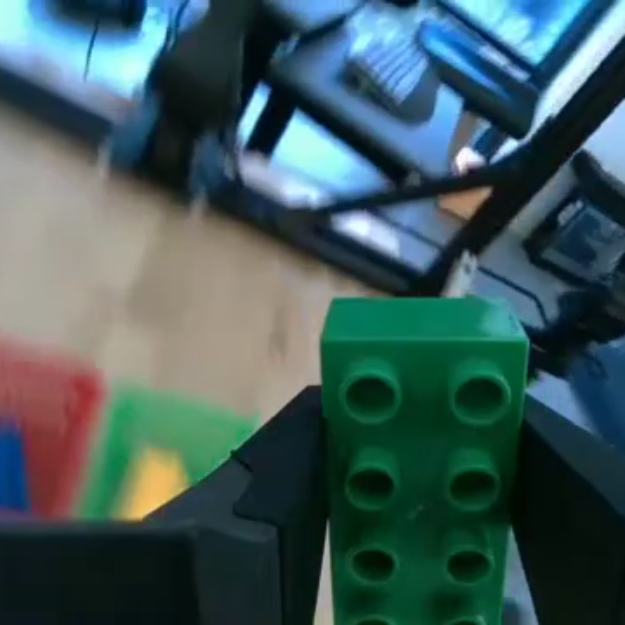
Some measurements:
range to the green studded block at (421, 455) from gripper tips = 0.8 inches
